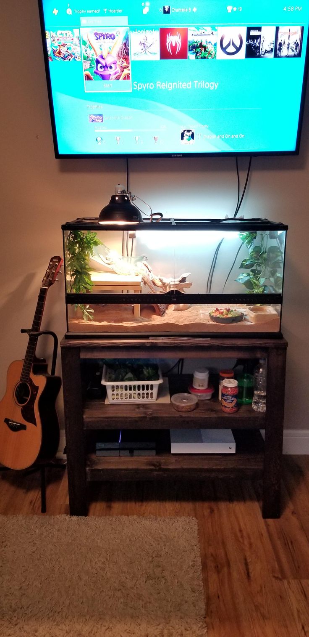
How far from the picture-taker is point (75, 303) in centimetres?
172

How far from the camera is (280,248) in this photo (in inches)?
65.9

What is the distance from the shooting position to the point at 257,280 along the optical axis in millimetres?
1716

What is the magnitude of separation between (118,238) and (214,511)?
4.14 feet

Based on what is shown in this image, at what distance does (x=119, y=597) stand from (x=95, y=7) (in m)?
2.21

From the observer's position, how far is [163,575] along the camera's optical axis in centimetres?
158

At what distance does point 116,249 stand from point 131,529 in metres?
1.17

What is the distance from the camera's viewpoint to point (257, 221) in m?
1.78

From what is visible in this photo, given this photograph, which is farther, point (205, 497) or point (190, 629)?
point (205, 497)

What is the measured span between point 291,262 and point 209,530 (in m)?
1.28

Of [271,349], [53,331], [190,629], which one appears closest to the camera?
[190,629]

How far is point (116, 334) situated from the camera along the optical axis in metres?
1.76

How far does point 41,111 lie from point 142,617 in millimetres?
2046

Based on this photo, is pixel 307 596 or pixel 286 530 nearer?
pixel 307 596

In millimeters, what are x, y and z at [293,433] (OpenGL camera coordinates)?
(750, -618, -2354)

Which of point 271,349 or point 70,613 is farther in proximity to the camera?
point 271,349

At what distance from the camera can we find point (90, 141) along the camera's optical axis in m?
1.90

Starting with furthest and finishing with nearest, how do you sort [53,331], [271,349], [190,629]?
[53,331]
[271,349]
[190,629]

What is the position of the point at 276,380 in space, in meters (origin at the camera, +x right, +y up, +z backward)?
(0.49, -0.25, -1.76)

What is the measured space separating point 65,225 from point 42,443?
1018 mm

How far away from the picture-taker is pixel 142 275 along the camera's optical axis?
171 centimetres

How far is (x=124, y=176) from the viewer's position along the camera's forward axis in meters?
2.04

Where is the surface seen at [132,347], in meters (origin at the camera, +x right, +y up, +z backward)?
(-0.09, -0.12, -1.74)
